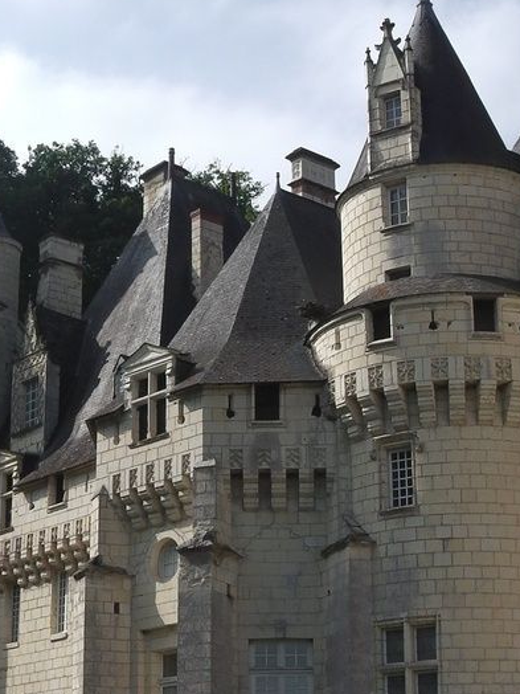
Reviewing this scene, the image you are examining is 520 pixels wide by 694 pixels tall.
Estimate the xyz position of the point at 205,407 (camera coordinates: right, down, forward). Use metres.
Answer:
(-1.01, 1.12, 28.98)

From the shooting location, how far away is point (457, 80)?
30.2m

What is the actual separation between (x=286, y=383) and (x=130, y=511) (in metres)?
4.28

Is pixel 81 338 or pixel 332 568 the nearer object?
pixel 332 568

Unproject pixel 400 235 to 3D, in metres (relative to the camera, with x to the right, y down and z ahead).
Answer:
(2.51, -2.00, 28.32)

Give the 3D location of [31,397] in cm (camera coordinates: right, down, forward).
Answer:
(-525, 117, 3565)

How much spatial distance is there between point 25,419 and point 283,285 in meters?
7.83

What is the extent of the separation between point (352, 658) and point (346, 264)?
24.9 ft

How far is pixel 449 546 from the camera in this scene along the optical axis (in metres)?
25.9

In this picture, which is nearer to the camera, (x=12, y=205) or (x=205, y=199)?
(x=205, y=199)

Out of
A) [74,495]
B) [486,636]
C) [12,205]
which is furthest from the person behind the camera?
[12,205]

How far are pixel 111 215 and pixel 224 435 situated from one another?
2686 cm

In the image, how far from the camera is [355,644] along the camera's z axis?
1025 inches

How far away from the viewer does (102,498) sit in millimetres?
30711

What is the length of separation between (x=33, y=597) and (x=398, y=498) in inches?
397

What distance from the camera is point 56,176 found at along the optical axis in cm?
5694

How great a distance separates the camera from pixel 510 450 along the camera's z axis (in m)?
26.6

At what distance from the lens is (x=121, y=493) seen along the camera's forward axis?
30376mm

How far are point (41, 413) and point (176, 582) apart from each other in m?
7.17

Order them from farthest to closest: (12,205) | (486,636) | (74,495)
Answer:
(12,205), (74,495), (486,636)

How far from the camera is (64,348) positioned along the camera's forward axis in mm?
36411

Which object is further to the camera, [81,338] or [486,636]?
[81,338]

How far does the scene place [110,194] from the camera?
56341 mm
